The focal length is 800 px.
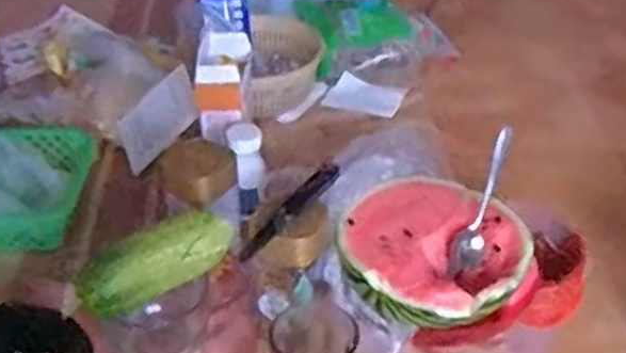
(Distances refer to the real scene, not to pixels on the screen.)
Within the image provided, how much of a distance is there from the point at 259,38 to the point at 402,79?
0.223 metres

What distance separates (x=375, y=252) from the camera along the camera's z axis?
736 mm

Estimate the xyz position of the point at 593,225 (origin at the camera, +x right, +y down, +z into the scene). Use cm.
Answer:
(48.1, 8.4, 136.0)

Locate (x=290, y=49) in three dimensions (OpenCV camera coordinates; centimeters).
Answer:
(-3.4, -19.1, 121.3)

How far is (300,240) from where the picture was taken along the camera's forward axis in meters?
0.697

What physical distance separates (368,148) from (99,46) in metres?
0.521

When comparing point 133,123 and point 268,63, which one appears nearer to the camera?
point 133,123

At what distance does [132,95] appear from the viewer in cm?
105.5

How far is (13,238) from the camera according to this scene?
2.839ft

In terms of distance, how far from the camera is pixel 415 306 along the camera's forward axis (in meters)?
0.703

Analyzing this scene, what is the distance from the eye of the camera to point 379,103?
114.5 centimetres

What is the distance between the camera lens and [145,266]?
27.15 inches

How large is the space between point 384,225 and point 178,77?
391 mm

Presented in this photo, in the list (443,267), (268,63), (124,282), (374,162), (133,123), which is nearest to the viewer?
(124,282)

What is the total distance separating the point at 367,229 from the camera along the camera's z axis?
0.758m

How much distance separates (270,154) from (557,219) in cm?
55.6

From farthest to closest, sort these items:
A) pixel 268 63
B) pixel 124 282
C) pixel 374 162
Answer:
pixel 268 63, pixel 374 162, pixel 124 282

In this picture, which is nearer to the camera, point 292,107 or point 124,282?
point 124,282

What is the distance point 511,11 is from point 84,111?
5.471 ft

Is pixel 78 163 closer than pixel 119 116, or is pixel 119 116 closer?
pixel 78 163

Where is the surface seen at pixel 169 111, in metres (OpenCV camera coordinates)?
(-0.181, -0.082, 1.016)

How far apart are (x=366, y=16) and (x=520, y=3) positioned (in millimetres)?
1389

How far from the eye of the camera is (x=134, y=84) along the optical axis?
1.054 meters
